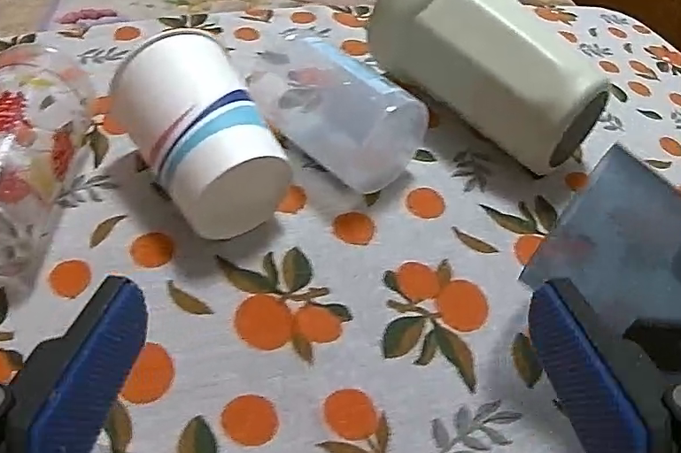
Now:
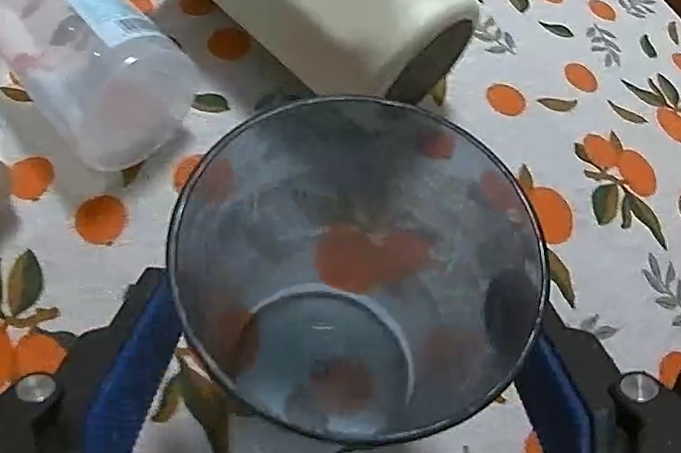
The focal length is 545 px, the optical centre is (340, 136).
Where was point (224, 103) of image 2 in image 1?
[431, 157]
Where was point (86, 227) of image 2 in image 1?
[343, 233]
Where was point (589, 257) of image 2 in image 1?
out of view
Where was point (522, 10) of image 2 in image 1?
[623, 101]
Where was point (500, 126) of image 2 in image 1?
hidden
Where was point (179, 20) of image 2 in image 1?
hidden
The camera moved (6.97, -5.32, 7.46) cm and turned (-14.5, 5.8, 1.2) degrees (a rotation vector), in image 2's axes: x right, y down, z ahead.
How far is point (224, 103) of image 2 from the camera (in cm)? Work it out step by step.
Same point in image 1: (431, 157)
Lens distortion: small
Without the rotation = (431, 157) rotated by (14.5, -5.8, -1.2) degrees = (375, 16)
Disparity in x = 375 - 224 = 151 px
Pixels from centre = 375 - 340 = 35 px
Depth = (focal length · move right - pixels from centre · move ahead) / disparity = (545 · 6.97 - 35 · 7.46) / 151 = (3798.65 - 261.1) / 151 = 3537.55 / 151 = 23.4 cm
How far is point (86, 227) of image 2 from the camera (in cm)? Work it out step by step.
Same point in image 1: (343, 233)
Lens distortion: too large to triangulate
Depth ≈ 18.5 cm
